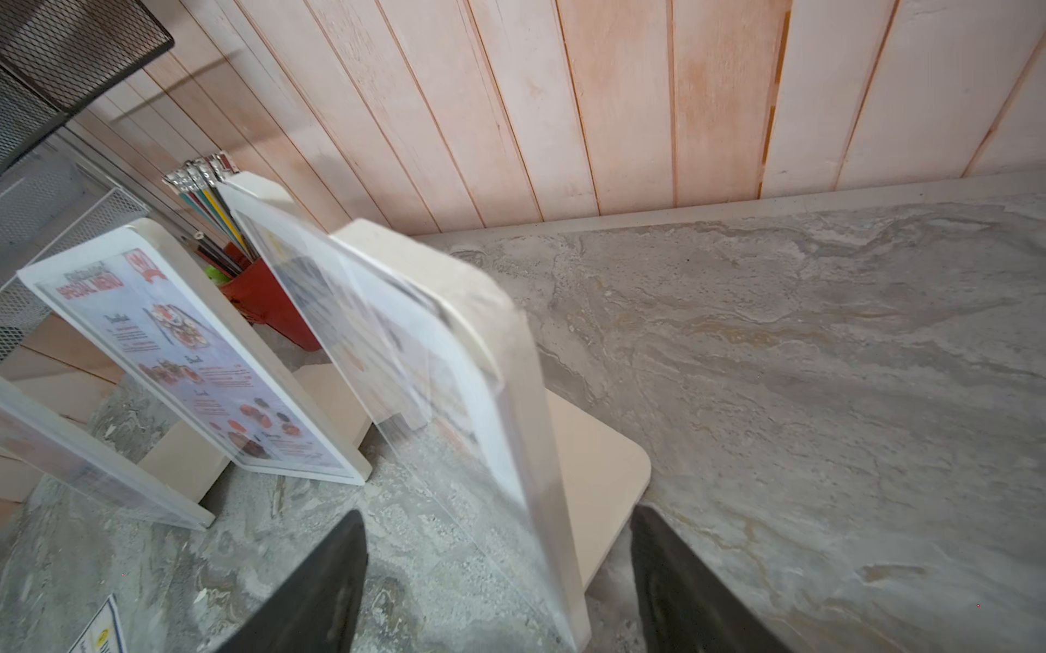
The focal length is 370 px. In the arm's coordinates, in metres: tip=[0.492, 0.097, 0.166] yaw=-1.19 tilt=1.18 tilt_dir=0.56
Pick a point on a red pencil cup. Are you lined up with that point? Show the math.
Red pencil cup: pixel (256, 293)
Spot straight below the gripper: (610, 588)
Offset right in the picture ~ -0.281 m
Offset up in the picture ~ 0.219 m
Picture right, in the arm's axes = (cos(yaw), sin(yaw)) = (cos(-1.19), sin(-1.19)) = (0.372, -0.928)
Picture up, in the arm's axes = (-sin(yaw), cos(yaw)) = (0.928, 0.372)
Move = offset right * picture right + offset up * picture up = -0.281 * (0.372, -0.928) + 0.219 * (0.928, 0.372) = (0.099, 0.342) m
Target = tip + move = (0.492, 0.097) + (0.099, 0.342) = (0.591, 0.439) m
Distance to move = sqrt(0.099**2 + 0.342**2) = 0.356 m
Lined up (within 0.02 m)? 0.356 >= 0.02, so no
